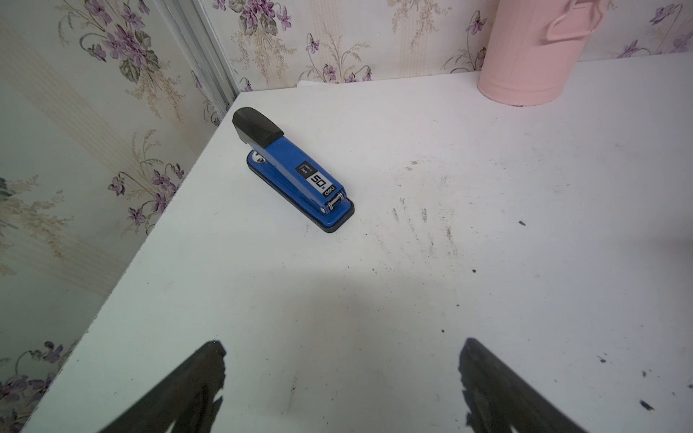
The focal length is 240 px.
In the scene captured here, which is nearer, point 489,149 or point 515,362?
point 515,362

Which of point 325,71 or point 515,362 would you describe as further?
point 325,71

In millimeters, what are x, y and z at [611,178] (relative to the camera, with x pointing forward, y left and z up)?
(209, -232, 28)

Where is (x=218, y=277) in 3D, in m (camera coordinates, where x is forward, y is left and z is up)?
(0.211, 0.108, -0.052)

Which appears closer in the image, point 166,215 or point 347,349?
point 347,349

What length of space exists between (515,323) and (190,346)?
0.23 m

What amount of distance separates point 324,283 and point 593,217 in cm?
21.8

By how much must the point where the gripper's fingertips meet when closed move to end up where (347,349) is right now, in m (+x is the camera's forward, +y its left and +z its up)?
(0.068, -0.003, -0.035)

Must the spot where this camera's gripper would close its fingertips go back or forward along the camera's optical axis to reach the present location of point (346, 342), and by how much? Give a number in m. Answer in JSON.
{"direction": "forward", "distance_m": 0.070}

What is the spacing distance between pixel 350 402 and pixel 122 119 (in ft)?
1.22

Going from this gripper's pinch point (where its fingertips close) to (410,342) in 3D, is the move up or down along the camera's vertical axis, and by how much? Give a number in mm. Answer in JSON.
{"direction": "down", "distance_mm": 29}

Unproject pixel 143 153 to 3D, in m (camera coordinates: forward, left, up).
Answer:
(0.315, 0.257, 0.074)

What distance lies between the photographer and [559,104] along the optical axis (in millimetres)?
273

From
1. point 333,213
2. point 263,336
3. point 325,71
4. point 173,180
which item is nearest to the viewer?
point 263,336

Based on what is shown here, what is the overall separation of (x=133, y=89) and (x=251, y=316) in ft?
1.02

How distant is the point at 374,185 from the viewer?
0.24 m

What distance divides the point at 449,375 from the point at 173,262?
0.799 ft

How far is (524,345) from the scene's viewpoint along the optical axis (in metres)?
0.15

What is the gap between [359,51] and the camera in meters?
0.36

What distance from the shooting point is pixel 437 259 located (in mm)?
190

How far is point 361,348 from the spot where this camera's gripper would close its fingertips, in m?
0.08

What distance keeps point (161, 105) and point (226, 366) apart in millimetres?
340

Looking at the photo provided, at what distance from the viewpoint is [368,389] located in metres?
0.15

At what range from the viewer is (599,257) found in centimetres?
17.3

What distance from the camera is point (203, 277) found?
0.702 ft

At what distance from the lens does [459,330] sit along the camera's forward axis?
0.524 feet

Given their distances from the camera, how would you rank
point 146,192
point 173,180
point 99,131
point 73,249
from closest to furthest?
1. point 73,249
2. point 99,131
3. point 146,192
4. point 173,180
